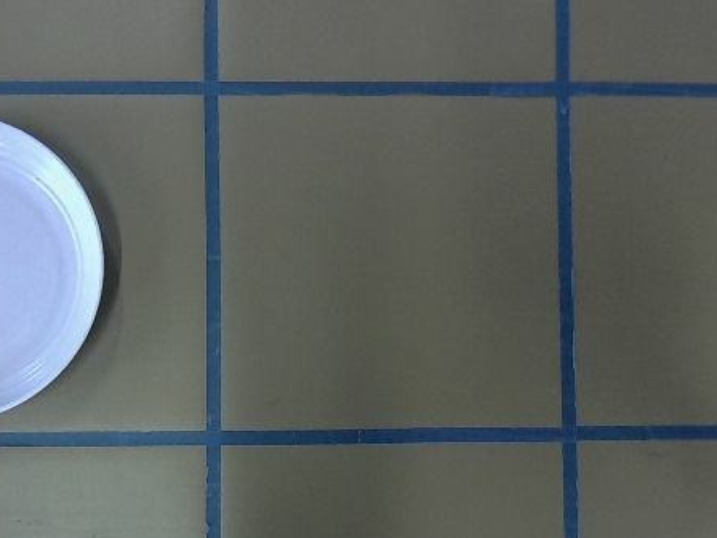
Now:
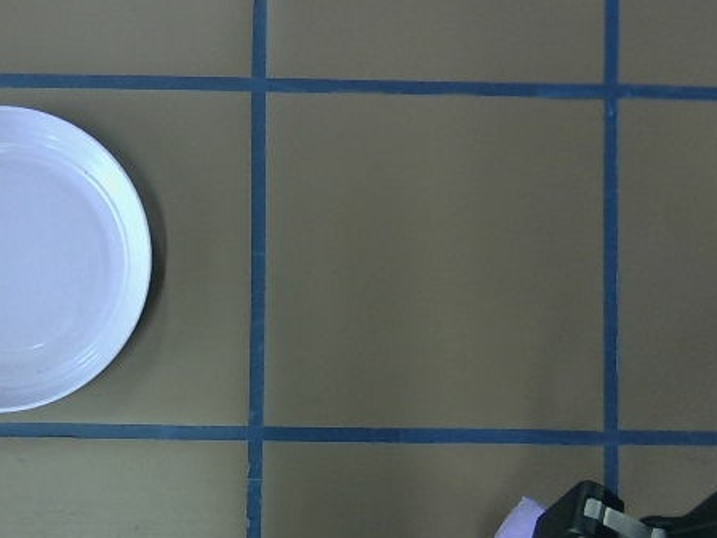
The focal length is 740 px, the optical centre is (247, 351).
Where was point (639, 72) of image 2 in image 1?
[590, 70]
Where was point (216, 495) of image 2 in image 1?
[175, 501]
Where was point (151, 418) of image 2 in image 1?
[107, 425]
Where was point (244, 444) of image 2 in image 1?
[202, 449]
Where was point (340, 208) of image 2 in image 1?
[294, 210]
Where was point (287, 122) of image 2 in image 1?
[239, 125]
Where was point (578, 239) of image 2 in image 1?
[532, 236]
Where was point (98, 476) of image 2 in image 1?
[55, 485]
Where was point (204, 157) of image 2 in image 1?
[156, 161]
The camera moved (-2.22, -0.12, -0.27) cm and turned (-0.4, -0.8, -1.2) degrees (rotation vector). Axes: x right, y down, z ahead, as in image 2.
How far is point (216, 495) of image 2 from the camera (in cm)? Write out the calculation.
In image 1: (175, 501)
Lens distortion: small
With the camera's turn undone = (175, 501) rotated by (0.4, 0.8, 1.2) degrees = (182, 494)
Disparity in x = 182 − 216 = -34 px
Pixels from centre = 182 − 247 = -65 px
Depth = (focal length × move right − pixels from centre × move ahead) ÷ disparity = (740 × (-2.22) − (-65) × (-0.27)) ÷ (-34) = (-1642.8 − 17.55) ÷ (-34) = -1660.35 ÷ (-34) = 48.8 cm
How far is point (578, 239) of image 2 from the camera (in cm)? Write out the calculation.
In image 1: (532, 236)
Lens distortion: small
With the camera's turn undone = (532, 236) rotated by (0.4, 0.8, 1.2) degrees = (547, 236)
Disparity in x = 547 − 578 = -31 px
Pixels from centre = 547 − 247 = 300 px
Depth = (focal length × move right − pixels from centre × move ahead) ÷ disparity = (740 × (-2.22) − 300 × (-0.27)) ÷ (-31) = (-1642.8 − (-81)) ÷ (-31) = -1561.8 ÷ (-31) = 50.4 cm
